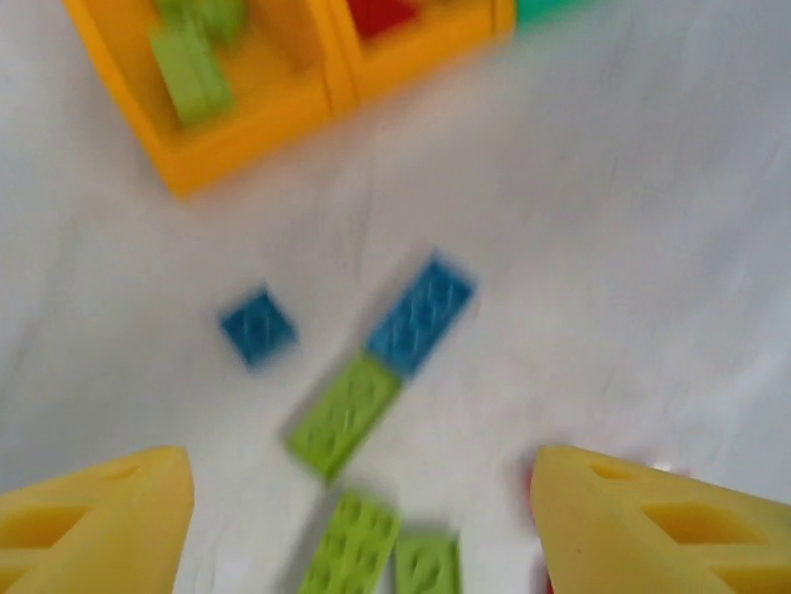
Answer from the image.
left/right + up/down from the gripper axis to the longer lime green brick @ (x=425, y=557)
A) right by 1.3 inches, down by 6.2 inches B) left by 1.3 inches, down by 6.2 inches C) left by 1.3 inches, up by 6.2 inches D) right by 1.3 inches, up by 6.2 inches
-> A)
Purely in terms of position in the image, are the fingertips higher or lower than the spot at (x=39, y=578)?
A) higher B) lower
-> A)
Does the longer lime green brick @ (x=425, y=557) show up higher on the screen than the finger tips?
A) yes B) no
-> B)
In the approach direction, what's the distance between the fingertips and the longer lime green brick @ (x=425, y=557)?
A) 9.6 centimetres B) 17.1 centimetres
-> A)
